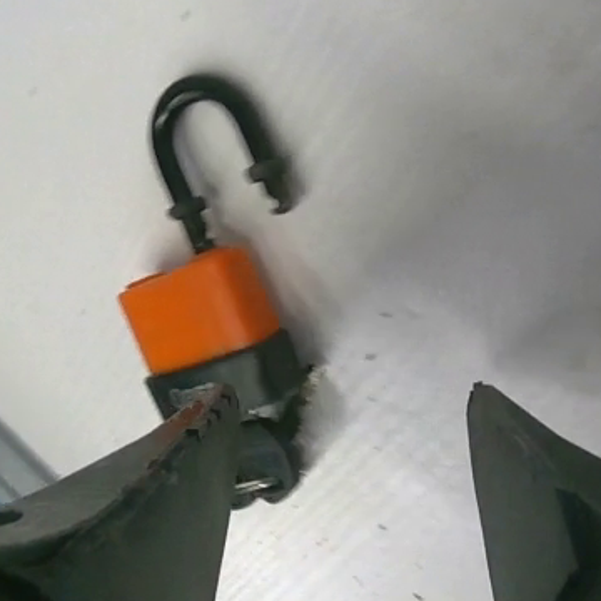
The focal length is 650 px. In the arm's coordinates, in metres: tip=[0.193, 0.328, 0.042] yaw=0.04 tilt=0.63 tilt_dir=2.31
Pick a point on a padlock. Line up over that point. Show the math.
Padlock: at (204, 324)
Going straight down, the gripper lands at: (397, 352)
Error right in the image ≈ -0.045 m
Error up in the image ≈ 0.008 m
Image right, in the arm's axes = (cos(yaw), sin(yaw)) = (cos(0.04), sin(0.04)) = (0.999, 0.040)
Image up, in the arm's axes = (-sin(yaw), cos(yaw)) = (-0.040, 0.999)
Move = error right · image right + error up · image up = -0.045 · (0.999, 0.040) + 0.008 · (-0.040, 0.999) = (-0.045, 0.006) m
New position = tip + move = (0.193, 0.328) + (-0.045, 0.006) = (0.148, 0.334) m
Distance to move = √((-0.045)² + 0.006²) = 0.045 m
Lined up before the move (within 0.02 m)? 0.045 ≥ 0.02, so no
